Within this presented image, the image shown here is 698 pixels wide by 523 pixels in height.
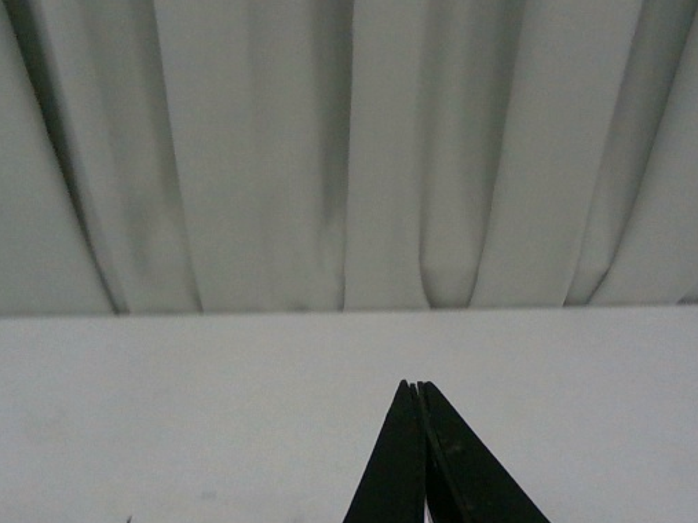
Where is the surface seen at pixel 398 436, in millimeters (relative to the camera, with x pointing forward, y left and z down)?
(81, -7, 26)

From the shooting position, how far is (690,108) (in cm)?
42.5

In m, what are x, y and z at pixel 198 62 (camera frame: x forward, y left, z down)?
(0.405, 0.111, -0.147)

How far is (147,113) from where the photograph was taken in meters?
0.449

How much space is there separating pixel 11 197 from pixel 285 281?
254 mm

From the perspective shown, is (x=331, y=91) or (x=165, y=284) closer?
(x=331, y=91)

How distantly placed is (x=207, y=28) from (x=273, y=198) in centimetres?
14.6

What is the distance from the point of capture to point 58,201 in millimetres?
486

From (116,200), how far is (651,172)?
0.463 meters

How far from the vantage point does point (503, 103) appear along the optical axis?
1.454 ft

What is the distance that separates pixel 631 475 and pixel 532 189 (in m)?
0.234

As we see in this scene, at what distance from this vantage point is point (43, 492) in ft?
1.257

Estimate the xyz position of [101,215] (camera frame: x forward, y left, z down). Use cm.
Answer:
(49.0, 22.2, -4.1)

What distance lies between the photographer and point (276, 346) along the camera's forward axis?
0.521 m

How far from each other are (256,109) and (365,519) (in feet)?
1.313

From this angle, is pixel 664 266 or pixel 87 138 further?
pixel 664 266

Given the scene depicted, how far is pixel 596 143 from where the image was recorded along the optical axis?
0.438m

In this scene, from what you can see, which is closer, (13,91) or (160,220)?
(13,91)

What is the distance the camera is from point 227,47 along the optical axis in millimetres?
398

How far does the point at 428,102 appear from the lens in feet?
1.401

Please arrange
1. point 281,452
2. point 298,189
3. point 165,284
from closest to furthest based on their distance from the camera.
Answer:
point 281,452 → point 298,189 → point 165,284

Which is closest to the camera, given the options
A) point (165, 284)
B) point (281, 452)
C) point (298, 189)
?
point (281, 452)

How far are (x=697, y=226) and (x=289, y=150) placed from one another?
37.0cm
